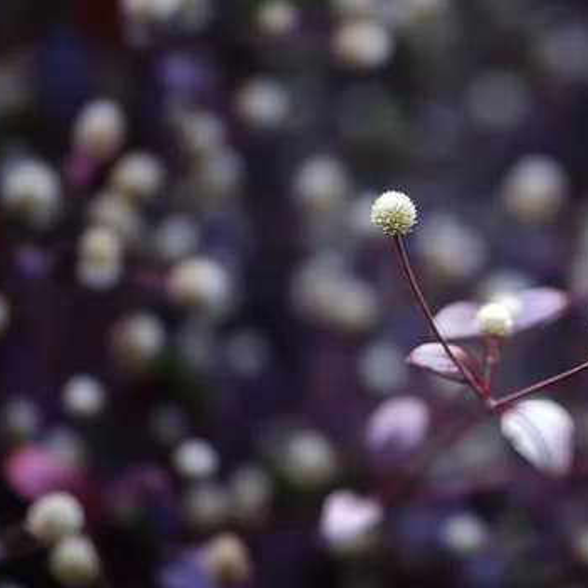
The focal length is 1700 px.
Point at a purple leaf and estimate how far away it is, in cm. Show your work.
Location: (541, 434)
Edges: (514, 405), (570, 466)
Apparent span = √((570 − 514)² + (466 − 405)²) = 83 px
Real span ≈ 2.0 cm
Distance = focal length × real span / apparent span = 1700 × 2.0 / 83 = 41.0 cm
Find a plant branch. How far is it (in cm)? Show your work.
Location: (432, 321)
Edges: (393, 237), (483, 402)
Apparent span = √((483 − 393)² + (402 − 237)²) = 188 px
Real span ≈ 4.7 cm
Distance = focal length × real span / apparent span = 1700 × 4.7 / 188 = 42.5 cm
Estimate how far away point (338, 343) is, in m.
0.58
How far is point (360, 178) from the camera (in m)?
0.62
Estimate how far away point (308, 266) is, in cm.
58.3
